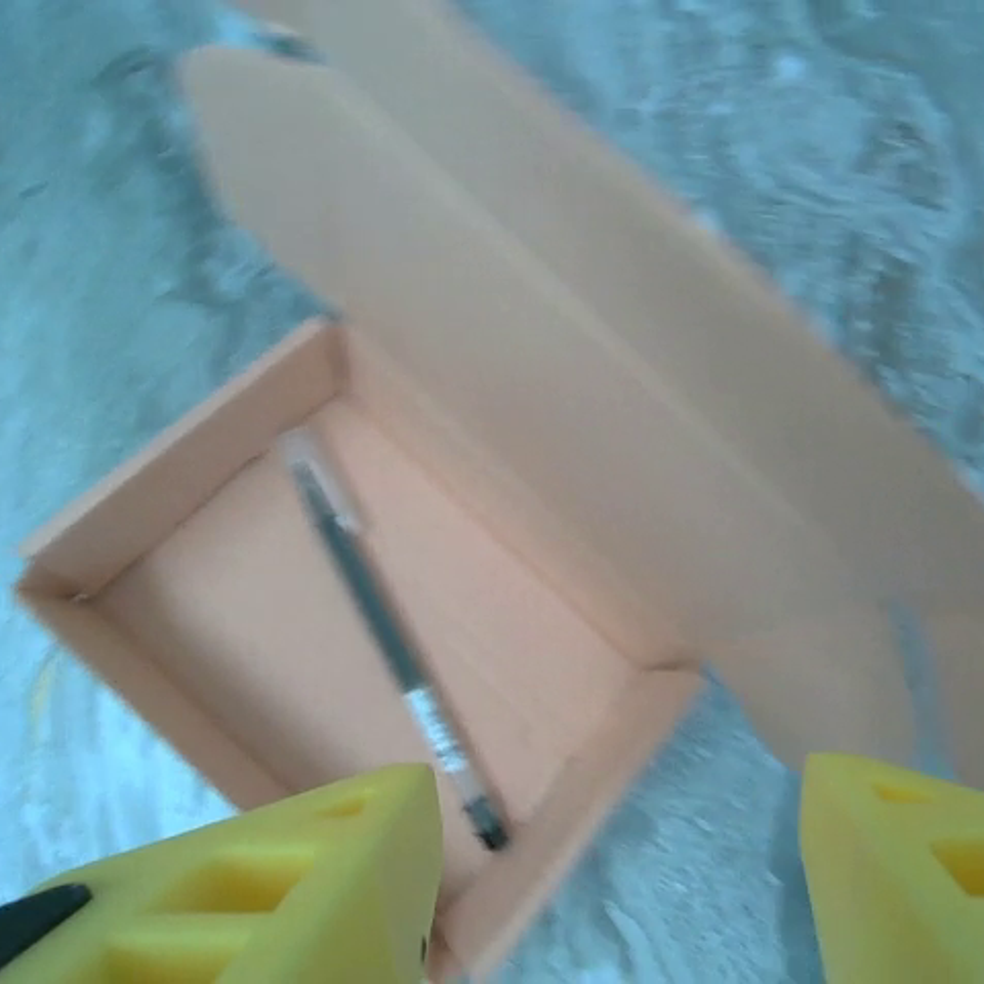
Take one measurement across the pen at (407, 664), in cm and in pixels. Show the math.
True size ~ 14.7 cm
Opposite edges: (291, 431), (499, 847)
Size in the image = sqrt((499 - 291)**2 + (847 - 431)**2) = 465 px
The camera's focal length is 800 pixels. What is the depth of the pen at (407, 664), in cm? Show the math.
Distance = focal length * true size / size in the image = 800 * 14.7 / 465 = 25.3 cm
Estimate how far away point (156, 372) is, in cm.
25.7
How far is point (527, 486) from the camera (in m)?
0.225
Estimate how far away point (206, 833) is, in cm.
7.3
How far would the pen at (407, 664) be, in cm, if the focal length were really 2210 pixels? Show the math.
Distance = focal length * true size / size in the image = 2210 * 14.7 / 465 = 69.9 cm
